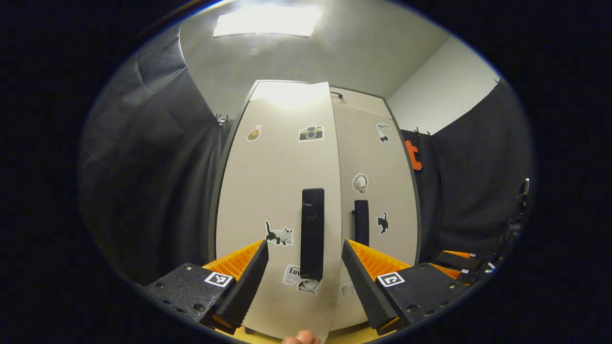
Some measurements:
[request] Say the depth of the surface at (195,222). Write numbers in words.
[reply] sixty-four centimetres
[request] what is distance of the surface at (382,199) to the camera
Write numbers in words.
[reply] twenty-nine centimetres
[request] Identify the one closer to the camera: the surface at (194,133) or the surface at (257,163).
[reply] the surface at (257,163)
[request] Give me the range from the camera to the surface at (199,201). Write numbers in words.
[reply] seventy-one centimetres
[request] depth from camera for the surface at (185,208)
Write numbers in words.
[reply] fifty-eight centimetres
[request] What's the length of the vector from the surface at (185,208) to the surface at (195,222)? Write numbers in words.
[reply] twelve centimetres
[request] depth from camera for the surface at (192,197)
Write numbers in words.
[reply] sixty-five centimetres
